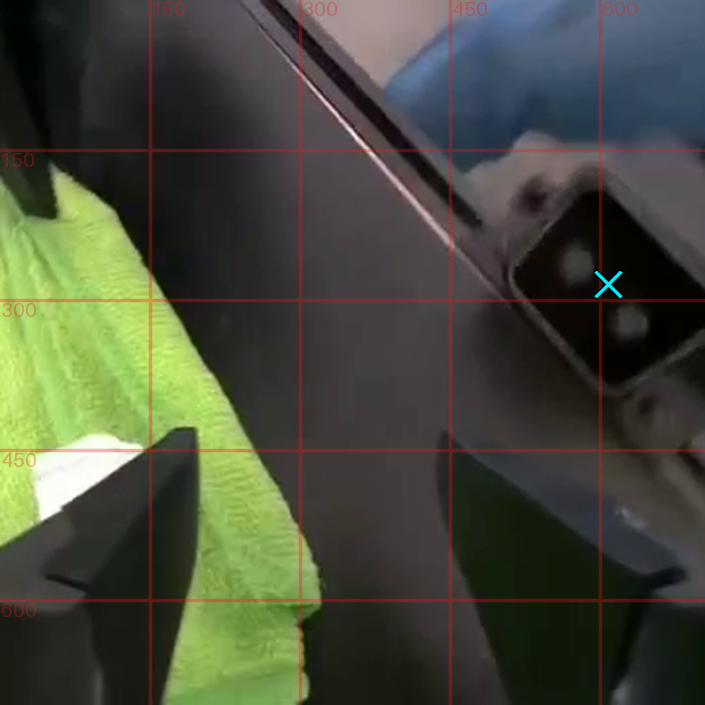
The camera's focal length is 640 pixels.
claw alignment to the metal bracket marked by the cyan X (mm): right: 66, up: 23
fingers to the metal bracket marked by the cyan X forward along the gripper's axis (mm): 42
